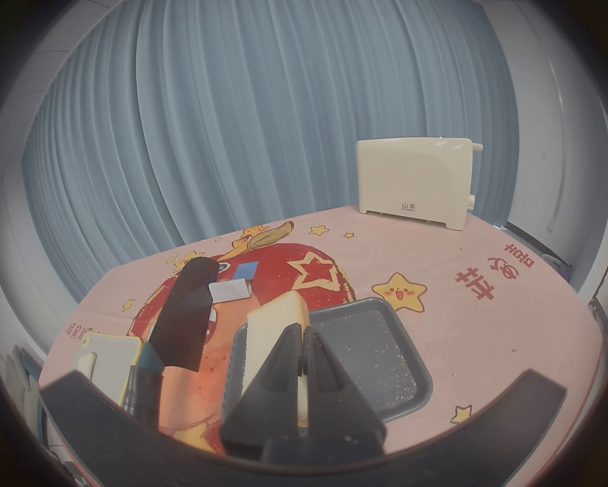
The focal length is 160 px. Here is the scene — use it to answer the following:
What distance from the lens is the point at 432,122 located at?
71.2cm

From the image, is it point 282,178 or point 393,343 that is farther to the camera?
point 282,178

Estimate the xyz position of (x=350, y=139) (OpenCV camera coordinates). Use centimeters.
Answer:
(24.6, -55.4, 77.3)

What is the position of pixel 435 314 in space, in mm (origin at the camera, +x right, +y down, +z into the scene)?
(133, 71, 131)

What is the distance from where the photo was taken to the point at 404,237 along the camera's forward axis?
0.254 metres

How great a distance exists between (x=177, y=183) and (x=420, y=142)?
106.5cm

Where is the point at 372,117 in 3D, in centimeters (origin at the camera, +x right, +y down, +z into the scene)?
(36.7, -67.8, 71.2)

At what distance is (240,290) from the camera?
0.202 meters

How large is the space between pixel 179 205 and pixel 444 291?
3.683 ft

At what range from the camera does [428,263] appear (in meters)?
0.191

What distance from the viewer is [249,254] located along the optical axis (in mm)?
306

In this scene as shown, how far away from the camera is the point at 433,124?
71.9 cm

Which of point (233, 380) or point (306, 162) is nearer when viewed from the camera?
point (233, 380)

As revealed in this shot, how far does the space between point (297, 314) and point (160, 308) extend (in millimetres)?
273

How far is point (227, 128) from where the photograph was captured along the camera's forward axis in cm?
66.5

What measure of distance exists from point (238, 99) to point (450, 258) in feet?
3.223

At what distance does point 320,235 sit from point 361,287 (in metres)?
0.151

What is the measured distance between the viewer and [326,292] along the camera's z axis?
0.192 metres

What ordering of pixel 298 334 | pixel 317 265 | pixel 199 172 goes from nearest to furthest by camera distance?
pixel 298 334 < pixel 317 265 < pixel 199 172

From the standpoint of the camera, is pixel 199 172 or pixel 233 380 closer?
pixel 233 380

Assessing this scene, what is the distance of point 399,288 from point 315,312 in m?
0.101

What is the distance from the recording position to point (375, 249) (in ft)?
0.802

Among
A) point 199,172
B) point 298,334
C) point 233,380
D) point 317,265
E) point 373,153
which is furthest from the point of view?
point 199,172
